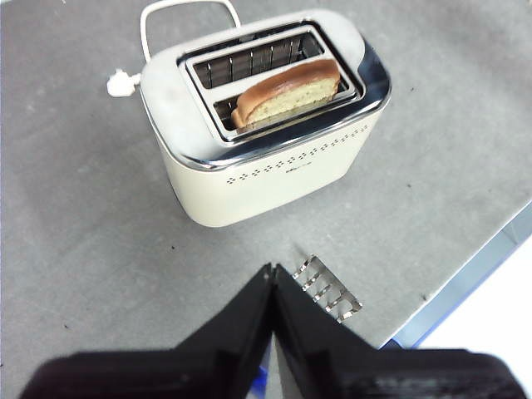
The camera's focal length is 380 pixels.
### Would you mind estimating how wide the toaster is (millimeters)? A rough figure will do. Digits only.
250

